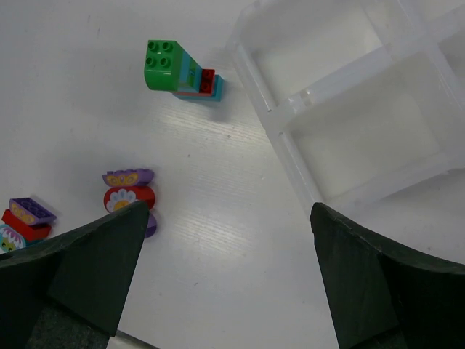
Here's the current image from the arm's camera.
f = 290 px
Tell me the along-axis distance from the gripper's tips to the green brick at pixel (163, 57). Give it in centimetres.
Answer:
18.9
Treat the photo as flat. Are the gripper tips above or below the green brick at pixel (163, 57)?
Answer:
below
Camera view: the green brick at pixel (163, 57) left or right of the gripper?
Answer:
left
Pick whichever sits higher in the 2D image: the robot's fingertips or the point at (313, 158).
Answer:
the point at (313, 158)
